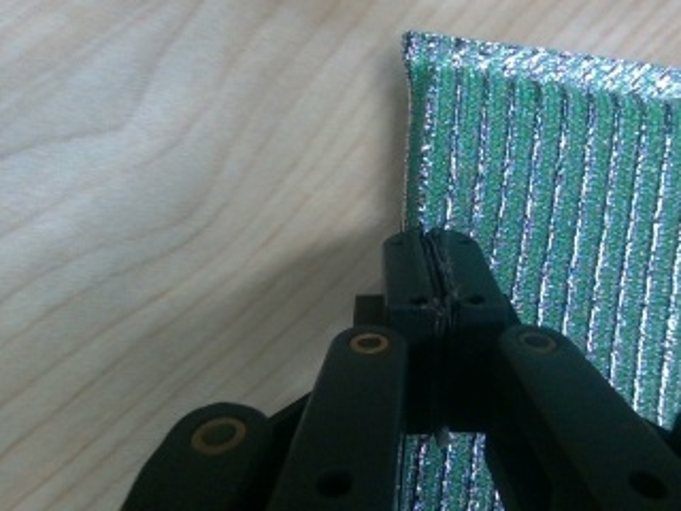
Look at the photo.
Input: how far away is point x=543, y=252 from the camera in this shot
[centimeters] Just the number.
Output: 10.2
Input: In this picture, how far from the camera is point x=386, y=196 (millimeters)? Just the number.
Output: 111
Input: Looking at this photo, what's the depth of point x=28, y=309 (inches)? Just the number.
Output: 4.3
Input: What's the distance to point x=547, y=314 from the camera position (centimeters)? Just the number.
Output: 10.3
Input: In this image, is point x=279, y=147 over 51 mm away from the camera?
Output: Yes
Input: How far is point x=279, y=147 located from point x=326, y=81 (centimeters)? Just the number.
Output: 2.0
